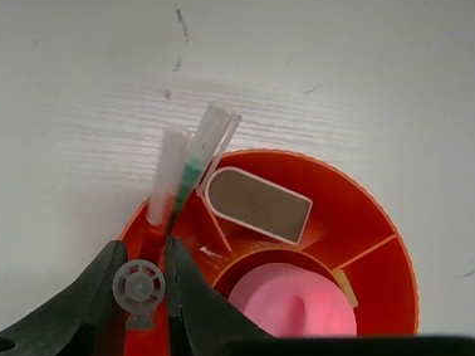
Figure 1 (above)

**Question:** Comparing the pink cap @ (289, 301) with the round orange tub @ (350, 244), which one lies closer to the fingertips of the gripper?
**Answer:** The pink cap.

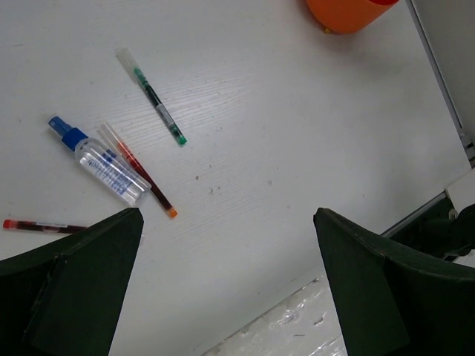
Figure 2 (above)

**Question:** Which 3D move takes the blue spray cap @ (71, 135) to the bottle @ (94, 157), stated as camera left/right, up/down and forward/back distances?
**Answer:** 0.8 inches to the right, 0.9 inches down, 0.3 inches forward.

